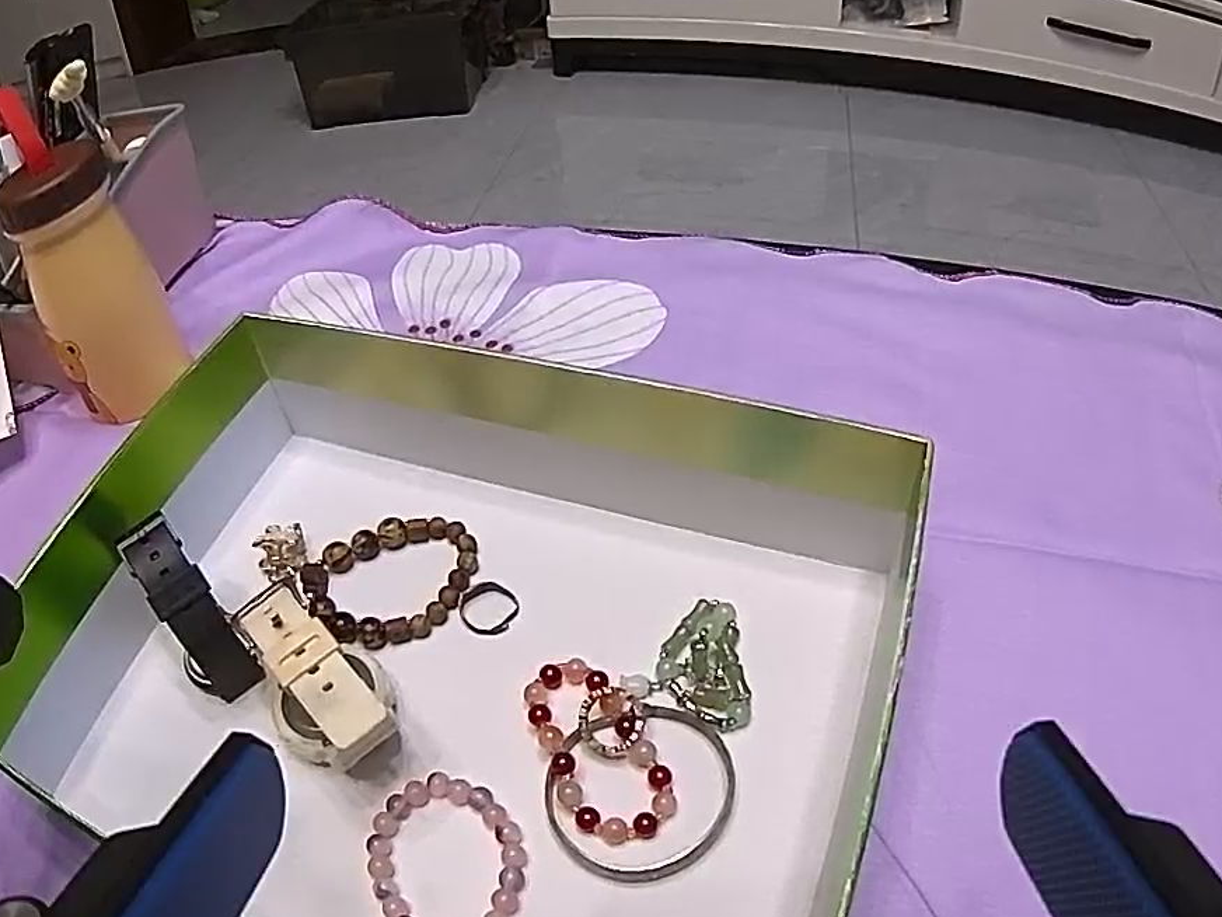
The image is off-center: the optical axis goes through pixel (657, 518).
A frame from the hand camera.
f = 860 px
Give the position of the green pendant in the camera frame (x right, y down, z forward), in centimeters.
(1.6, 6.1, 28.7)

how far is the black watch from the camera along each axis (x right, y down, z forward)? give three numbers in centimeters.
(-14.9, 5.8, 27.1)

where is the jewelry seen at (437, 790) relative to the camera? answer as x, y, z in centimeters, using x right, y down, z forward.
(-6.8, 9.8, 26.3)

